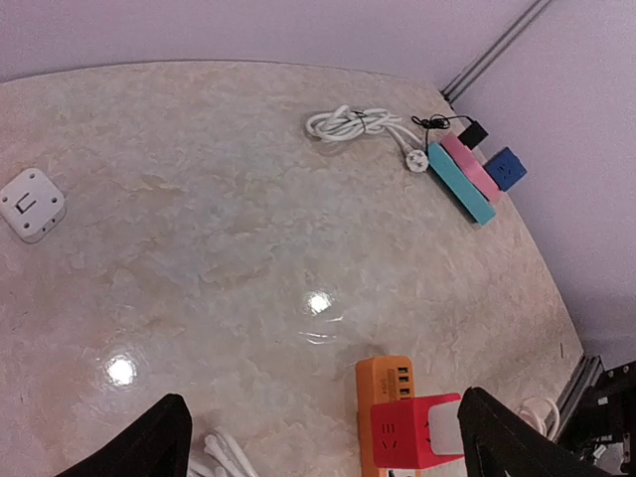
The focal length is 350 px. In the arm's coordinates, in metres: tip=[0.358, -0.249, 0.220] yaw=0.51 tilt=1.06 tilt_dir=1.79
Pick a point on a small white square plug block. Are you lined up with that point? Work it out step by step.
Small white square plug block: pixel (32, 204)
Where the gripper would land if it went straight down: (209, 419)
Gap right in the picture: about -0.195 m
Gap up in the picture: about 0.153 m
Picture right, in the arm's axes = (cos(yaw), sin(yaw)) = (cos(0.51), sin(0.51)) = (0.873, 0.488)
Picture up, in the arm's axes = (-sin(yaw), cos(yaw)) = (-0.488, 0.873)
Move = gap right * picture right + gap up * picture up = -0.195 * (0.873, 0.488) + 0.153 * (-0.488, 0.873) = (-0.245, 0.038) m
Goal = tip + move = (0.358, -0.249) + (-0.245, 0.038) = (0.113, -0.211) m
Distance to move = sqrt((-0.245)^2 + 0.038^2) = 0.248 m
Lined up (within 0.02 m)? 0.248 >= 0.02, so no
